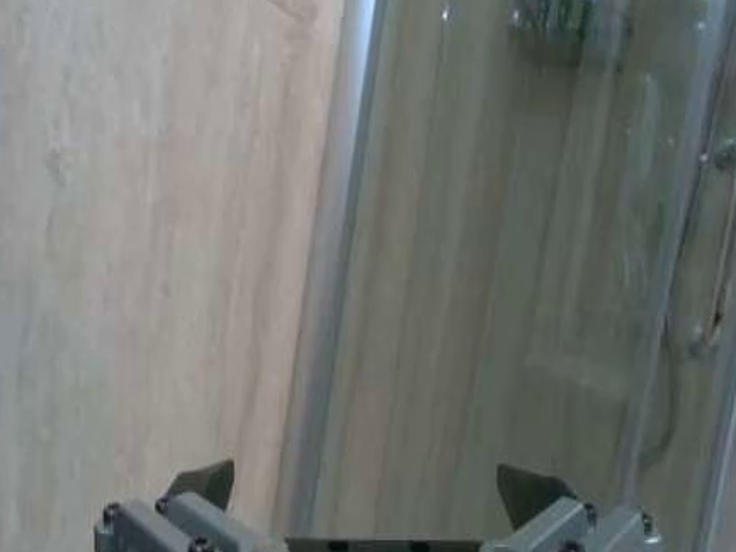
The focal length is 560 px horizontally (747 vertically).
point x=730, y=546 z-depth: 120.9 centimetres
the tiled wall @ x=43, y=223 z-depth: 40.9 centimetres
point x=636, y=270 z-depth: 56.9 centimetres
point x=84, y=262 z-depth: 44.3 centimetres
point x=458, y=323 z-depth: 66.3 centimetres
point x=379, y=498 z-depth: 69.5 centimetres
